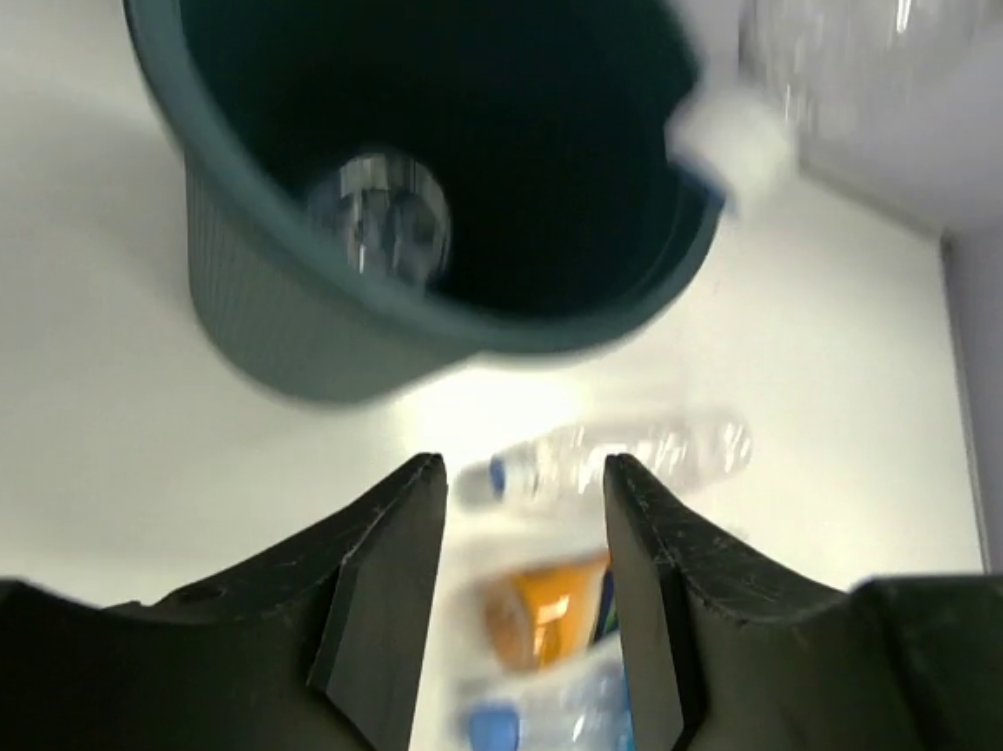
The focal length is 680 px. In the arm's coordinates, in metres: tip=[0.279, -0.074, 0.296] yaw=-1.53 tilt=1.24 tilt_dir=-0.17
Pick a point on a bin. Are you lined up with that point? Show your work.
Bin: pixel (284, 332)
Spot straight below the gripper: (277, 547)
Error right in the image: about -0.029 m
Error up in the image: about 0.082 m
Image right, in the arm's axes = (cos(yaw), sin(yaw)) = (cos(-1.53), sin(-1.53)) = (0.041, -0.999)
Image up, in the arm's axes = (-sin(yaw), cos(yaw)) = (0.999, 0.041)
Move = error right * image right + error up * image up = -0.029 * (0.041, -0.999) + 0.082 * (0.999, 0.041) = (0.081, 0.032) m
Goal = tip + move = (0.279, -0.074) + (0.081, 0.032) = (0.360, -0.042) m
Distance to move = sqrt(0.081^2 + 0.032^2) = 0.087 m
Lined up (within 0.02 m)? 0.087 >= 0.02, so no
